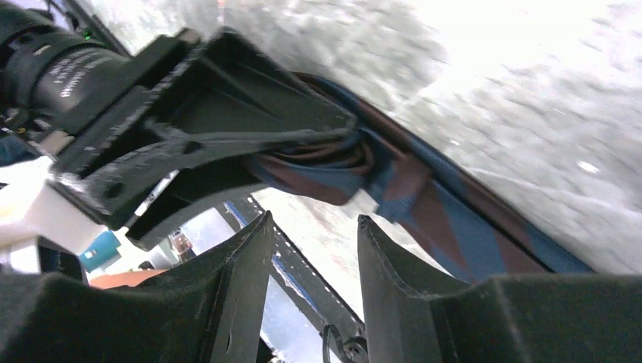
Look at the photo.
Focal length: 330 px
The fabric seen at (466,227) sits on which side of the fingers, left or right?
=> Right
